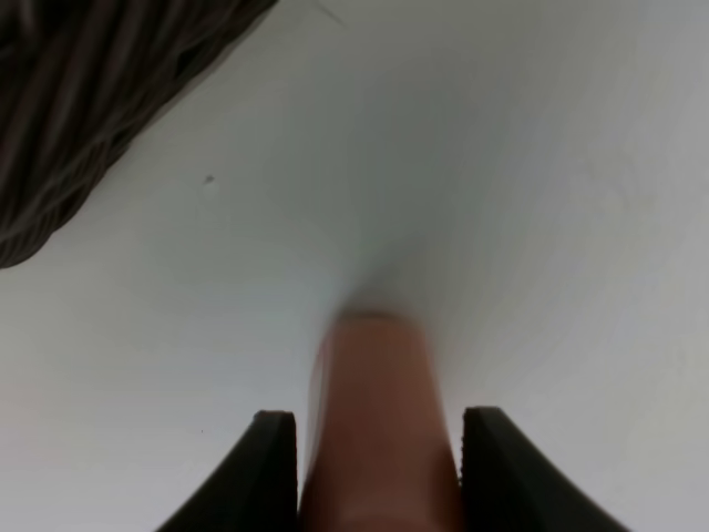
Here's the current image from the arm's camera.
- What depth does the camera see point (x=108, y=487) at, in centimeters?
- ~16.7 cm.
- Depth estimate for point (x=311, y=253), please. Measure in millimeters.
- ~141 mm.
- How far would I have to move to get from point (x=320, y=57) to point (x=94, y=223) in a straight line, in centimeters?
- ~6.1 cm.
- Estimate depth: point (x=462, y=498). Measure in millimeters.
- ~117 mm.
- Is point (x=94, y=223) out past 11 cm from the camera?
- Yep.
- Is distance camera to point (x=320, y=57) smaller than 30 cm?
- Yep.
